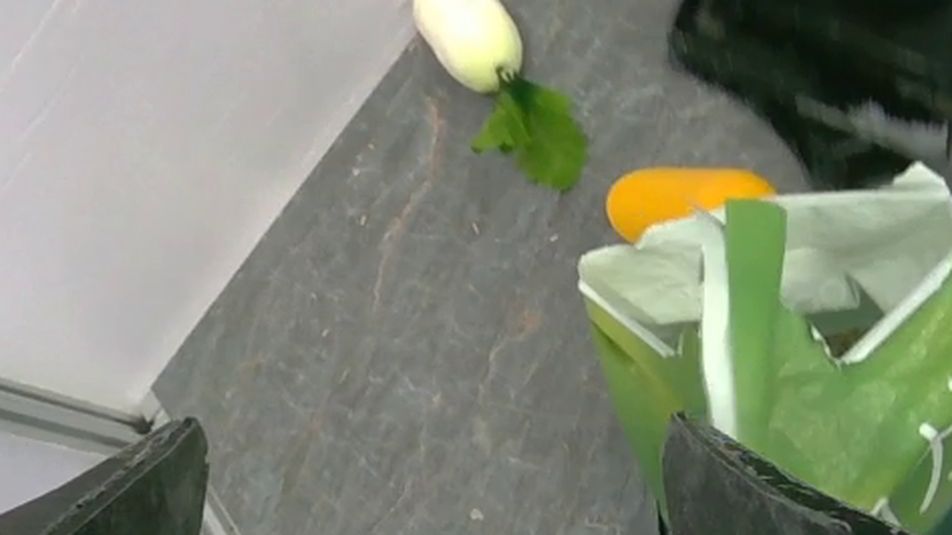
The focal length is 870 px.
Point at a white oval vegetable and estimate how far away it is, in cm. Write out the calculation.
Location: (465, 25)
Edges: (436, 53), (500, 1)
Span in pixels = sqrt((500 - 436)^2 + (53 - 1)^2) = 82 px
Actual span: about 5.8 cm
Depth = focal length * actual span / span in pixels = 870 * 5.8 / 82 = 61.5 cm
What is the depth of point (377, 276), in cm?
65.3
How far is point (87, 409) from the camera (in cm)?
75.0
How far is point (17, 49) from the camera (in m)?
0.565
